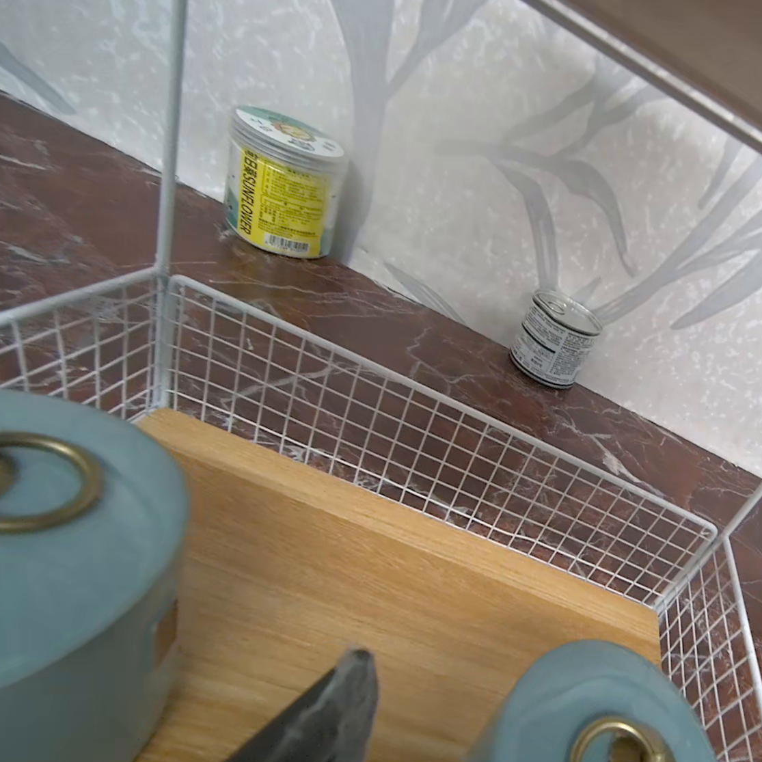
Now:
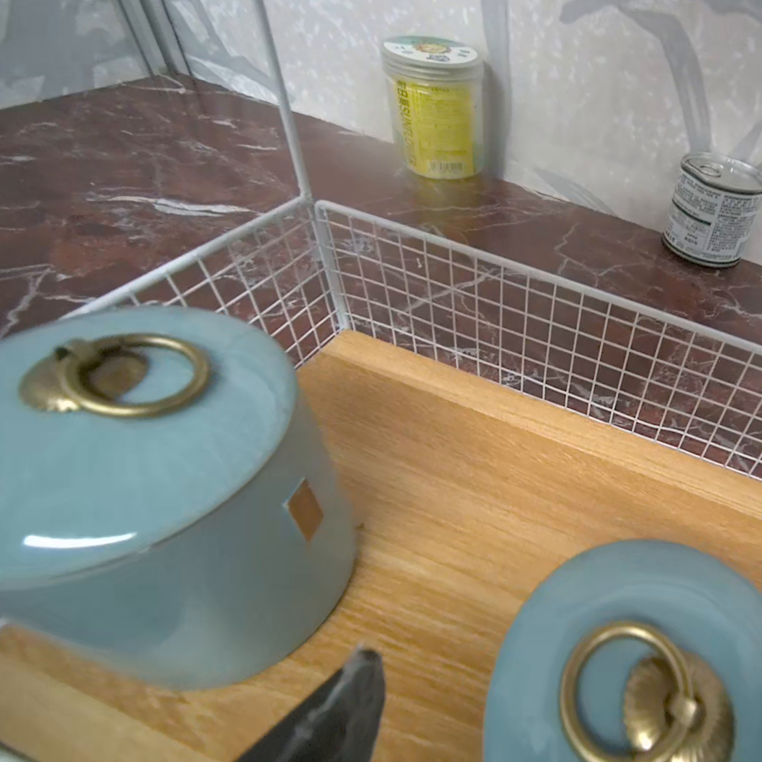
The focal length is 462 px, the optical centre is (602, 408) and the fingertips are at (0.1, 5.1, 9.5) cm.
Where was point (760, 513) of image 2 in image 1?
[596, 614]
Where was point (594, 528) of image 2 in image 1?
[451, 636]
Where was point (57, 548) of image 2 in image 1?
out of view
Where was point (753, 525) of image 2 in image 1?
[591, 626]
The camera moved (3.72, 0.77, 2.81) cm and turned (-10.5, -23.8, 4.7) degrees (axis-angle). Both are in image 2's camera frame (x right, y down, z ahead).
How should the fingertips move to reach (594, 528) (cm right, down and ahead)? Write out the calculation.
Same point in image 1: (451, 636)
Lens distortion: small
With the camera's turn undone = (451, 636) rotated by (10.5, 23.8, -4.7) degrees = (666, 534)
Shift in x = 666 - 594 = 72 px
Pixels from centre = 666 - 602 = 64 px
Depth = (focal length * move right - pixels from centre * move ahead) / shift = (462 * 3.72 - 64 * 2.81) / 72 = (1718.64 - 179.84) / 72 = 1538.8 / 72 = 21.4 cm
Right of the camera ~ -0.4 cm
Down from the camera ~ 5.2 cm
From the fingertips = (right, down, depth) - fingertips = (-0.4, 5.2, 21.4) - (0.1, 5.1, 9.5) = (-0.5, 0.1, 11.9) cm
Would closing now pinch that exact spot? no
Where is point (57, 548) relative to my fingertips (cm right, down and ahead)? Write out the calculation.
Same point in image 1: out of view, so can't triangulate
Estimated depth ~ 9.5 cm
Right of the camera ~ -11.3 cm
Down from the camera ~ 2.7 cm
From the fingertips = (right, down, depth) - fingertips = (-11.3, 2.7, 9.5) - (0.1, 5.1, 9.5) = (-11.4, -2.4, 0.0) cm
Would closing now pinch that exact spot? no
